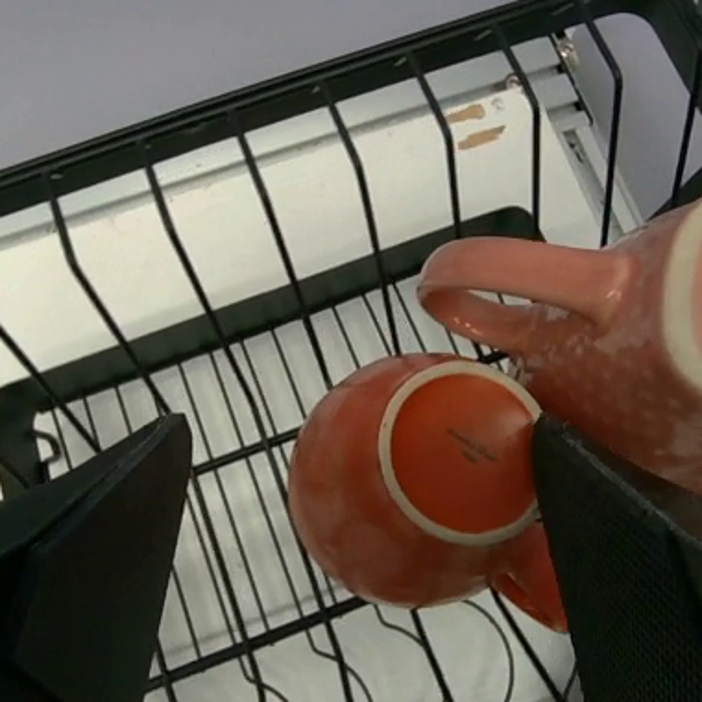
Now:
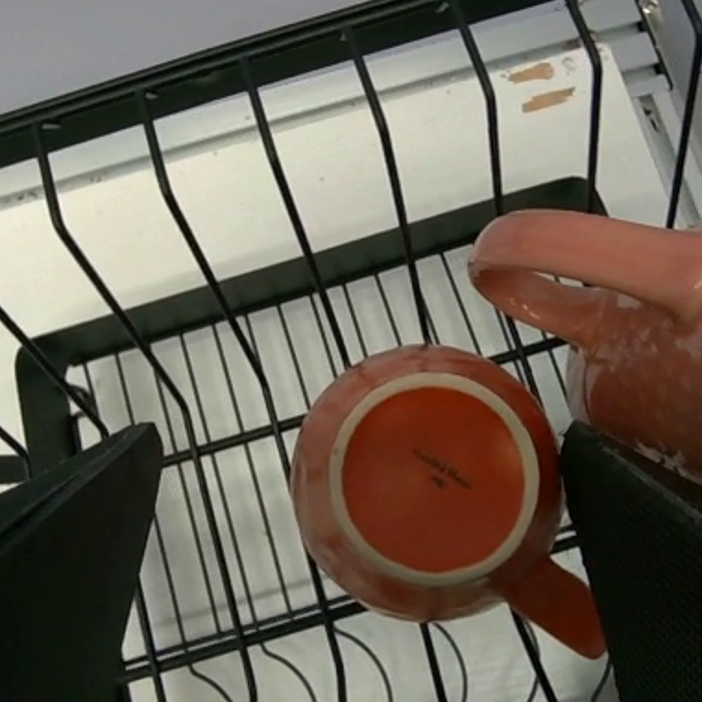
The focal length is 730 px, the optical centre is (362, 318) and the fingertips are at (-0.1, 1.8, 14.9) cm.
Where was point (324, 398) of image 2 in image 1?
[334, 400]
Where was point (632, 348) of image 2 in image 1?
[562, 352]
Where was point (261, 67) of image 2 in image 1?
[245, 117]
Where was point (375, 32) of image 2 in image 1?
[343, 83]
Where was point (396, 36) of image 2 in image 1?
[362, 86]
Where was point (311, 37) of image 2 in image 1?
[289, 90]
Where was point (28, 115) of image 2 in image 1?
[33, 167]
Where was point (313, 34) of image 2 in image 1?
[290, 87]
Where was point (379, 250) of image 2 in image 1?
[360, 274]
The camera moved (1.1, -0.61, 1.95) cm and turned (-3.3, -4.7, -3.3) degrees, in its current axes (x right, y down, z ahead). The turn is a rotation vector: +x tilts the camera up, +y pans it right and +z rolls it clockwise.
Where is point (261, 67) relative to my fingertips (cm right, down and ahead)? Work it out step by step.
In image 1: (245, 117)
Lens distortion: small
Without the rotation = (245, 117) rotated by (3.3, 4.7, 3.3) degrees = (317, 68)
Parallax in x = 317 - 261 = 56 px
Pixels from centre = 317 - 362 = -45 px
Depth = (focal length * move right - pixels from centre * move ahead) / parallax = (730 * 1.1 - (-45) * 1.95) / 56 = (803 - (-87.75)) / 56 = 890.75 / 56 = 15.9 cm
Right of the camera = (x - centre x) * depth / focal length = (261 - 362) * 15.9 / 730 = -2.2 cm
Down from the camera = (y - centre y) * depth / focal length = (67 - 318) * 15.9 / 730 = -5.5 cm
From the fingertips = (right, down, depth) - fingertips = (-2.2, -5.5, 15.9) - (-0.1, 1.8, 14.9) = (-2.1, -7.3, 1.0) cm
Would closing now pinch that exact spot? no
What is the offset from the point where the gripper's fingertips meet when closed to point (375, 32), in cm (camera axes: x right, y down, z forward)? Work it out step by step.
In image 1: (343, 83)
Lens distortion: small
Without the rotation = (343, 83) rotated by (3.3, 4.7, 3.3) degrees = (418, 36)
Parallax in x = 418 - 375 = 43 px
Pixels from centre = 418 - 362 = 56 px
Depth = (focal length * move right - pixels from centre * move ahead) / parallax = (730 * 1.1 - 56 * 1.95) / 43 = (803 - 109.2) / 43 = 693.8 / 43 = 16.1 cm
Right of the camera = (x - centre x) * depth / focal length = (375 - 362) * 16.1 / 730 = 0.3 cm
Down from the camera = (y - centre y) * depth / focal length = (32 - 318) * 16.1 / 730 = -6.3 cm
From the fingertips = (right, down, depth) - fingertips = (0.3, -6.3, 16.1) - (-0.1, 1.8, 14.9) = (0.4, -8.1, 1.2) cm
Would closing now pinch that exact spot? no
